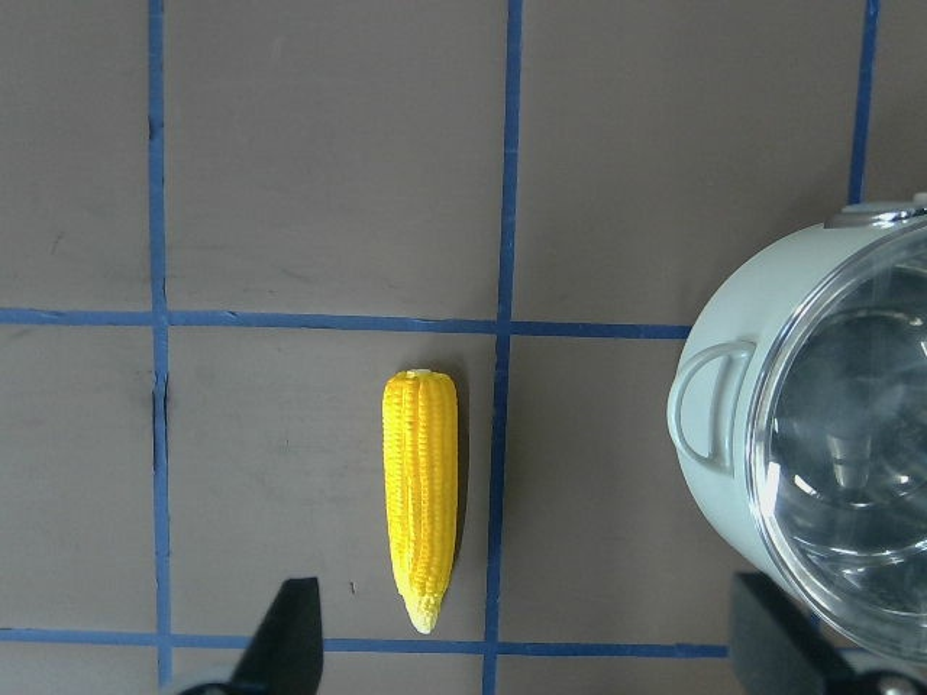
Moving the corn only sideways to close the gap with the lid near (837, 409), does it go left or right? Answer: right
Someone behind the camera has a finger on the corn. Should I tell them to slide it left or right to reach the lid? Answer: right
